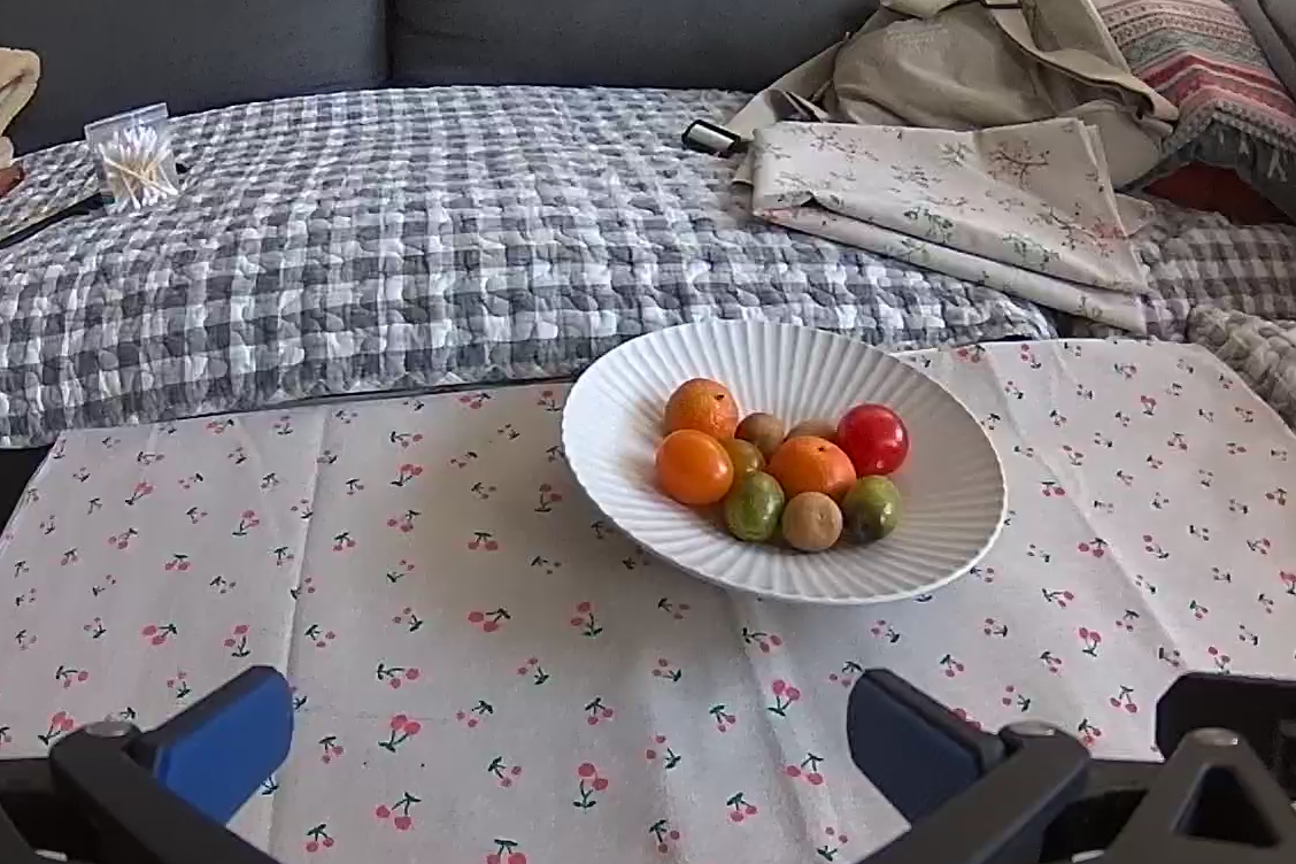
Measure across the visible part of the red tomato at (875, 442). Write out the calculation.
Real size ~ 3.8 cm
Edges: (853, 407), (894, 471)
Apparent size = sqrt((894 - 853)**2 + (471 - 407)**2) = 76 px
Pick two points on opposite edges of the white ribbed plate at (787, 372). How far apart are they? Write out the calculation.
Real size ~ 21.4 cm
Edges: (564, 411), (1004, 511)
Apparent size = sqrt((1004 - 564)**2 + (511 - 411)**2) = 451 px
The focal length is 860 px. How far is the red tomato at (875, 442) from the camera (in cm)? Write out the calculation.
Distance = focal length * real size / apparent size = 860 * 3.8 / 76 = 43.0 cm
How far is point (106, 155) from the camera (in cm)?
58.4
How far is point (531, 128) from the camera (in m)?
0.76
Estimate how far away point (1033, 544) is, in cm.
39.4
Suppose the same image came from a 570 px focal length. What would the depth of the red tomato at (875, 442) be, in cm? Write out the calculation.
Distance = focal length * real size / apparent size = 570 * 3.8 / 76 = 28.5 cm
